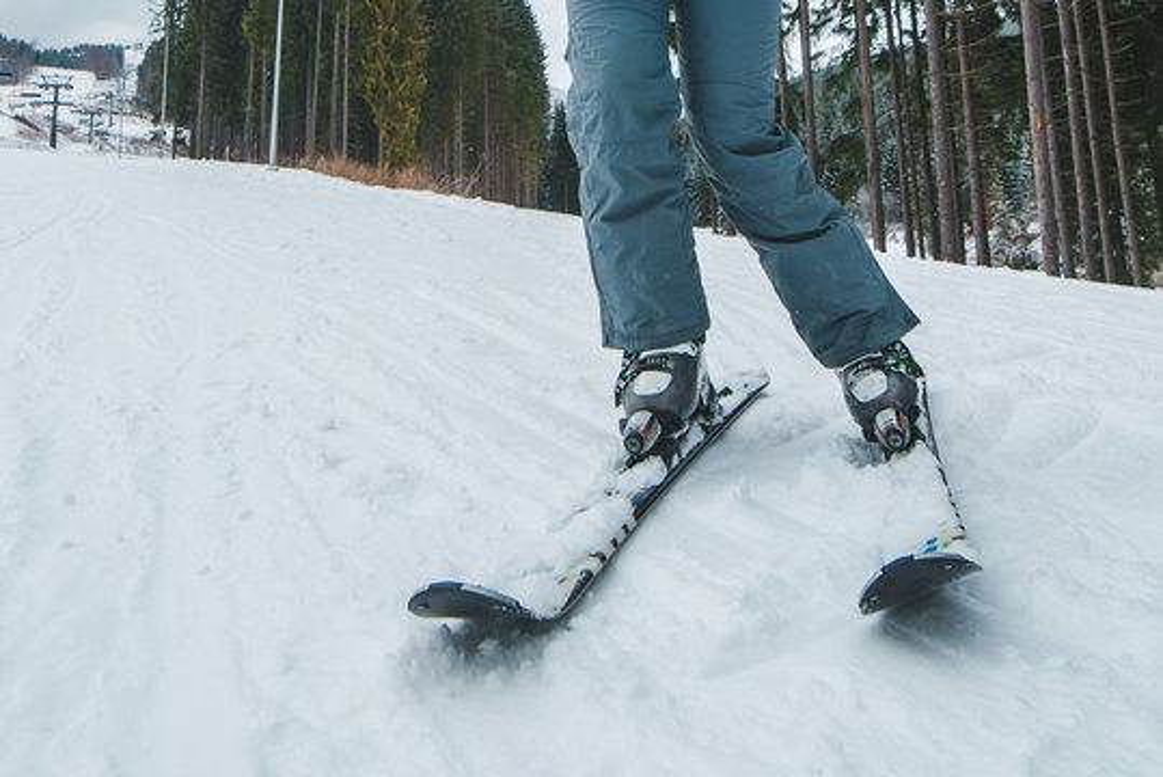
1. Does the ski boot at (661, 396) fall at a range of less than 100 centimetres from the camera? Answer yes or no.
No.
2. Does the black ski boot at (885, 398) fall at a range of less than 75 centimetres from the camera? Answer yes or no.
No.
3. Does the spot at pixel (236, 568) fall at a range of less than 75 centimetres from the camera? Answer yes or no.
No.
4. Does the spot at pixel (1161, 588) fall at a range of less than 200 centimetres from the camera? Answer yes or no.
Yes.
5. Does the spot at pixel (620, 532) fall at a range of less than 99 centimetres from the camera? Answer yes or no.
No.
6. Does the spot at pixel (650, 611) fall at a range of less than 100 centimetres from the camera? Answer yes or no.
No.
